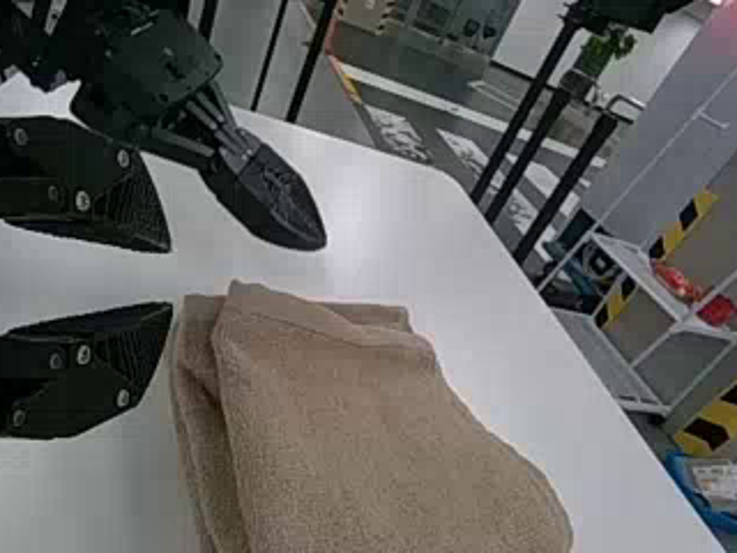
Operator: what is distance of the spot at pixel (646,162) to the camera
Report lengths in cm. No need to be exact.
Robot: 229
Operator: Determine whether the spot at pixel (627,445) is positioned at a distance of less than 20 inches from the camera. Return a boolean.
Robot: True
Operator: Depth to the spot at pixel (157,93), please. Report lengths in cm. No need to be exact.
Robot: 28
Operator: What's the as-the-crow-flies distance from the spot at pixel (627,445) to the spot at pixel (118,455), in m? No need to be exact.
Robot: 0.38
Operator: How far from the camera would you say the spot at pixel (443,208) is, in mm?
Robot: 688
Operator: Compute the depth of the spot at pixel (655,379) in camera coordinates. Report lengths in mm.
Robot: 2073
